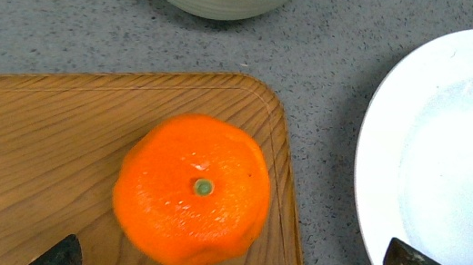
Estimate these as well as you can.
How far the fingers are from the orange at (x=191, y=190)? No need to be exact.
52 mm
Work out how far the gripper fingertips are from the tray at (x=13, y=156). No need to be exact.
152 mm
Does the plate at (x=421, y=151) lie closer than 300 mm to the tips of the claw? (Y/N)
Y
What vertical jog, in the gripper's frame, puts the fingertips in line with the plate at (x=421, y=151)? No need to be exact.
down 35 mm
